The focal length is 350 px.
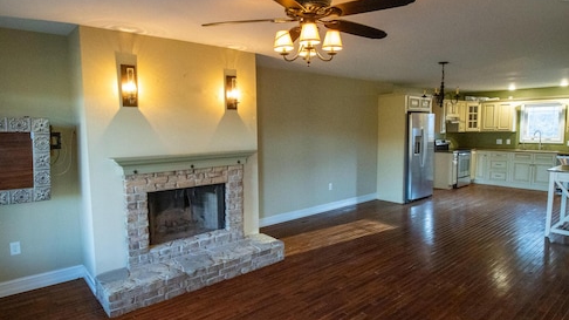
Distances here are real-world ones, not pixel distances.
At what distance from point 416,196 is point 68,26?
247 inches

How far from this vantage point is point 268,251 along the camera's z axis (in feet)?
12.8

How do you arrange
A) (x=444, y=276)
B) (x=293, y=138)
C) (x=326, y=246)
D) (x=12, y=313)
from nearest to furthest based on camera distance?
(x=12, y=313), (x=444, y=276), (x=326, y=246), (x=293, y=138)

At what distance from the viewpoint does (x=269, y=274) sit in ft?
12.0

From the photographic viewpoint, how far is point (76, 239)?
3.62 meters

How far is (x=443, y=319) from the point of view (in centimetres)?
275

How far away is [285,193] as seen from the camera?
5592 millimetres

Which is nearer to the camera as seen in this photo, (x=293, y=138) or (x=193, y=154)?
(x=193, y=154)

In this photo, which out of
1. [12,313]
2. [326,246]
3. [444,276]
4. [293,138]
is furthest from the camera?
[293,138]

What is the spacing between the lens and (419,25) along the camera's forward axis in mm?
3094

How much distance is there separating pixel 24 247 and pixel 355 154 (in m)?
5.14

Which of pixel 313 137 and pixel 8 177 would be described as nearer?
pixel 8 177

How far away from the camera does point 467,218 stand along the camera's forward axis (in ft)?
18.6

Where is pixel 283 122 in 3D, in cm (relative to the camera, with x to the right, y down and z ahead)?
(0, -58, 547)

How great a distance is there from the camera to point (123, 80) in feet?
10.9

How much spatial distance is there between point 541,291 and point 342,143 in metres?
3.78

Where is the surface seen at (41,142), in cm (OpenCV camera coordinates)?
(-217, -16, 318)

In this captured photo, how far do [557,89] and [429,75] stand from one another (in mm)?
4212

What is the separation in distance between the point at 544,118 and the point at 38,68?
32.7ft

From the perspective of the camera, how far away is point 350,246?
175 inches

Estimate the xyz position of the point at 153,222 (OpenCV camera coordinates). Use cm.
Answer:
(-138, 66, 373)

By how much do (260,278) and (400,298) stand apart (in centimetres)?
137
